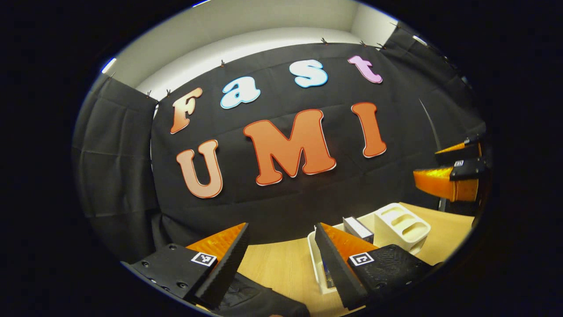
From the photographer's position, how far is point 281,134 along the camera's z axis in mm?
612

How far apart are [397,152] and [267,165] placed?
71.3 centimetres

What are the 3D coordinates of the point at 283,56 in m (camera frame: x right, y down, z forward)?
(0.024, -0.710, 0.609)

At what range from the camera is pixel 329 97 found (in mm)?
602

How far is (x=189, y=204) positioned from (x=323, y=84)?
3.446ft

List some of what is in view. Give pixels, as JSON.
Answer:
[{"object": "schoolbag", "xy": [259, 299]}, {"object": "bookshelf", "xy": [317, 259]}]

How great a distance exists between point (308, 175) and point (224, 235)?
1.802 ft

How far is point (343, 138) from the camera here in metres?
0.609

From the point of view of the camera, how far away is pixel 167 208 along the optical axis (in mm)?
670

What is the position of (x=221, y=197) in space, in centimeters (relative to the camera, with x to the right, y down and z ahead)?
(-29.2, 20.0, 64.7)

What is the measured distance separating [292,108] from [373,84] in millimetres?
553

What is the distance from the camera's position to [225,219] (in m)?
0.658

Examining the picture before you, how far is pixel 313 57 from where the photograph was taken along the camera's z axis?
1.956ft

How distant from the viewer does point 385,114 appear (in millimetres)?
582

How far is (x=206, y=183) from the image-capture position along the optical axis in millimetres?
645
